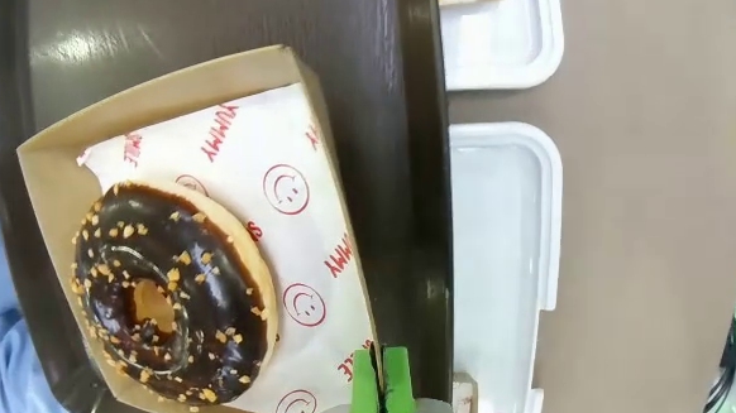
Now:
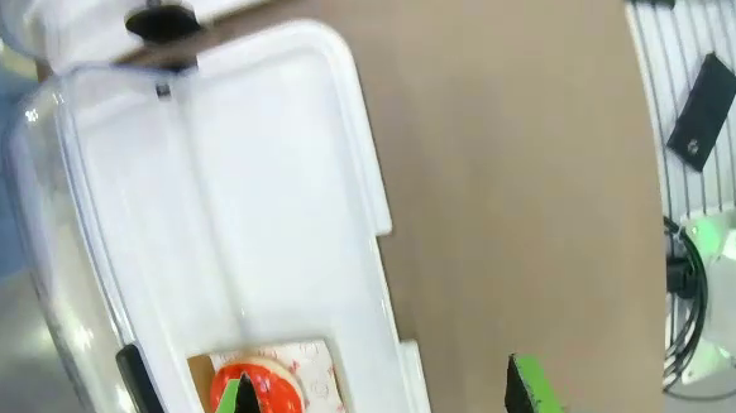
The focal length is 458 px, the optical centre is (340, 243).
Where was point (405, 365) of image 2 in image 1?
[529, 404]
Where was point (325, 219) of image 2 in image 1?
[499, 289]
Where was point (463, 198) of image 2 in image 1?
[606, 289]
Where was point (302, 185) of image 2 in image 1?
[488, 259]
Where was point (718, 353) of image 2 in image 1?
[731, 410]
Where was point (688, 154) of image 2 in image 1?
out of view
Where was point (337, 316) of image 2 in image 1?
[486, 363]
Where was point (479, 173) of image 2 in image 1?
[623, 272]
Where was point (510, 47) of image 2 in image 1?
[671, 177]
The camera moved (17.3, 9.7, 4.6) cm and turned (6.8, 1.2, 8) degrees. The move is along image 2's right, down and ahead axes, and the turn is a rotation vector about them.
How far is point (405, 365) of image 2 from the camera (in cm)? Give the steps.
In image 1: (529, 404)
Lens distortion: too large to triangulate
Estimated depth ≈ 38.9 cm
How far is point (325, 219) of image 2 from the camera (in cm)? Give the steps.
In image 1: (499, 289)
Lens distortion: too large to triangulate
Estimated depth ≈ 39.1 cm
